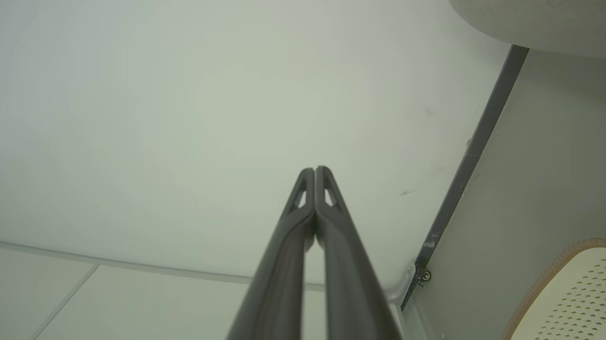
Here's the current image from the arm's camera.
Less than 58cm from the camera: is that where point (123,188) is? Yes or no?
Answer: no
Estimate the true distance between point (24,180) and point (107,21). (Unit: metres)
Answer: 0.643m
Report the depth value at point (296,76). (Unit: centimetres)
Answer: 67.2cm
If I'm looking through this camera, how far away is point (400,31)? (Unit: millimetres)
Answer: 623mm
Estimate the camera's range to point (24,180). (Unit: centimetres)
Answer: 81.7cm
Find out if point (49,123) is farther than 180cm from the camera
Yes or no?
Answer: no
